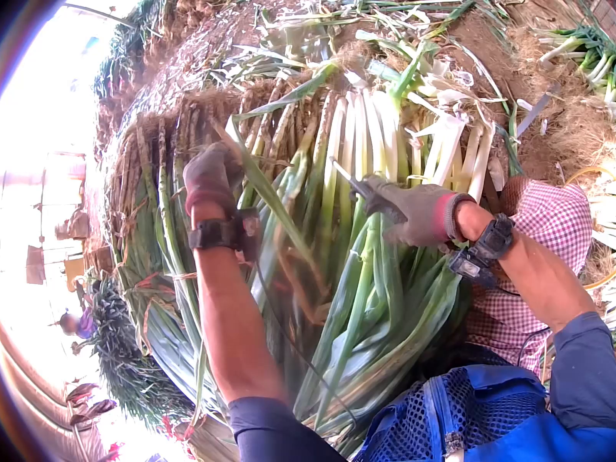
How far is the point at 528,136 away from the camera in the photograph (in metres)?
0.494

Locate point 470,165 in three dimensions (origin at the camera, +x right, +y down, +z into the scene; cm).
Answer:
(31.6, -13.3, 37.3)

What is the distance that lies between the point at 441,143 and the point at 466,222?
0.243 metres

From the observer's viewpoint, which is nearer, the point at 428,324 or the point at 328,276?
the point at 428,324

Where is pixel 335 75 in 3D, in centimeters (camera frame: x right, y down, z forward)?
(5.7, -41.1, 52.2)

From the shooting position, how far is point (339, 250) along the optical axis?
0.473 meters

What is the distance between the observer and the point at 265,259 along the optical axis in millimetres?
403

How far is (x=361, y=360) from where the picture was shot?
1.049 ft

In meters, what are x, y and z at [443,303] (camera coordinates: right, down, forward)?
(0.192, 0.106, 0.286)

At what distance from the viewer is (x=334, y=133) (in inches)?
19.65

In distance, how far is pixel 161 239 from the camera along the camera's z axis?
0.475 meters

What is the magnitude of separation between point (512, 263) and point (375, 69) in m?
0.509

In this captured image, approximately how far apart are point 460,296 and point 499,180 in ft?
1.522

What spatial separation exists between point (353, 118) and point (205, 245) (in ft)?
1.390

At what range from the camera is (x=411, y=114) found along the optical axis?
1.416 ft

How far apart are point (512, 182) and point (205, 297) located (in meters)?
0.640

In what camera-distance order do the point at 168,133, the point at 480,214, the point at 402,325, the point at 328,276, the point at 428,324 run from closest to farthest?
1. the point at 480,214
2. the point at 428,324
3. the point at 402,325
4. the point at 328,276
5. the point at 168,133

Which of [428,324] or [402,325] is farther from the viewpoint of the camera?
[402,325]

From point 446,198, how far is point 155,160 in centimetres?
72.8

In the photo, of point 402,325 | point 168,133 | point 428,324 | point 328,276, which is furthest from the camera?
point 168,133

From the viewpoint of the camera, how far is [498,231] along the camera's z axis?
0.637ft

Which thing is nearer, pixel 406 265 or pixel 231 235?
pixel 231 235

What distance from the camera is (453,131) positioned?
1.164ft
